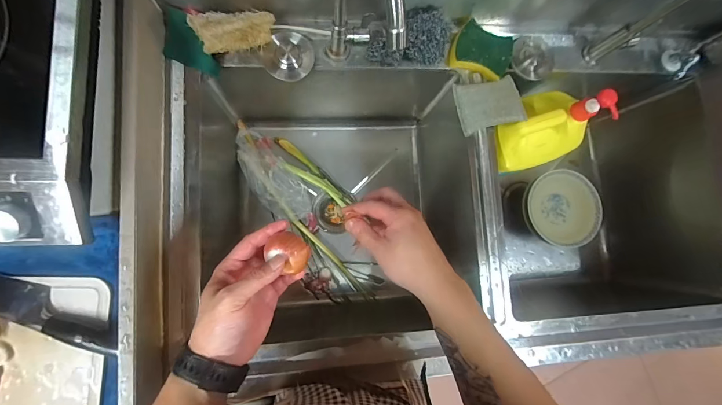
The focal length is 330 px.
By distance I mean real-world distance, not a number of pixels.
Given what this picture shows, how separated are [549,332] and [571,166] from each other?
557 millimetres

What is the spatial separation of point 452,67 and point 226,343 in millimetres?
551

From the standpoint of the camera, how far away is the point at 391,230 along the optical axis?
0.36 metres

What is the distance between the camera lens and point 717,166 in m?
0.66

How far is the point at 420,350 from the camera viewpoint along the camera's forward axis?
1.717ft

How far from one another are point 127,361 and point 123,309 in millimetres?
64

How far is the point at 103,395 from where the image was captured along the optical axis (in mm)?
441

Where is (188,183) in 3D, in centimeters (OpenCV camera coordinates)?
(-27.1, -3.1, 52.0)

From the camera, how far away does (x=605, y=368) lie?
1.41 meters

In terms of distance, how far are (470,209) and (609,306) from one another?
0.52 meters

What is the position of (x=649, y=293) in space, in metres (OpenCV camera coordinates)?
(0.632, 0.199, 0.725)

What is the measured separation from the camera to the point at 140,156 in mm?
448

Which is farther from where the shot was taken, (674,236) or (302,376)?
(674,236)

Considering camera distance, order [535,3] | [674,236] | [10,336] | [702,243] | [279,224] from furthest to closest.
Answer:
[674,236] → [702,243] → [535,3] → [10,336] → [279,224]

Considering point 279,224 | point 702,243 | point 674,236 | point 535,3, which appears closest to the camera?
point 279,224

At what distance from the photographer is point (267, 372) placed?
50.1cm

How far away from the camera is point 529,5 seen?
0.60m

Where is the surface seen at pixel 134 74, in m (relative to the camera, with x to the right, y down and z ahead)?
(-0.306, -0.174, 0.448)

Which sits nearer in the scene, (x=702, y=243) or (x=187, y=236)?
(x=187, y=236)

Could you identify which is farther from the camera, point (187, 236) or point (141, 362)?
point (187, 236)

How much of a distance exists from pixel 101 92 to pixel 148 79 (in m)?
0.06

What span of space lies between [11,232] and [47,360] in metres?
0.19

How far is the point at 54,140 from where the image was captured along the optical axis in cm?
36.8
